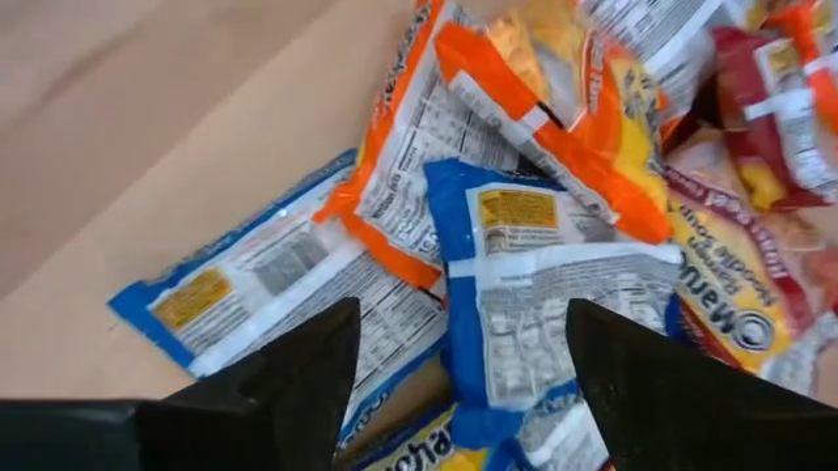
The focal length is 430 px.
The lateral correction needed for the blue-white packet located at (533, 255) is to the right.
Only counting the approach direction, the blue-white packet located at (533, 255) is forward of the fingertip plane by 2 in.
